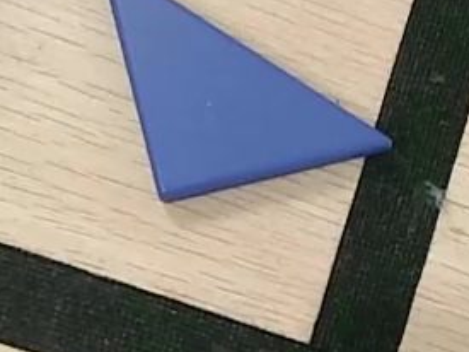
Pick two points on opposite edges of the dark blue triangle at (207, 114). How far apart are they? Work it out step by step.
Real size: about 3.3 cm
Opposite edges: (157, 194), (249, 48)
Size in the image = sqrt((249 - 157)^2 + (194 - 48)^2) = 173 px
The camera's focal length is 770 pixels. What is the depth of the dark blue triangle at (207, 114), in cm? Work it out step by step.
Depth = focal length * real size / size in the image = 770 * 3.3 / 173 = 14.7 cm
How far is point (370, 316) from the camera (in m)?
0.162
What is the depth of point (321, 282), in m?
0.160
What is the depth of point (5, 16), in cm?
15.4
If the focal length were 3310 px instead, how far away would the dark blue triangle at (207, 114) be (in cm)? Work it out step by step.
Depth = focal length * real size / size in the image = 3310 * 3.3 / 173 = 63.1 cm
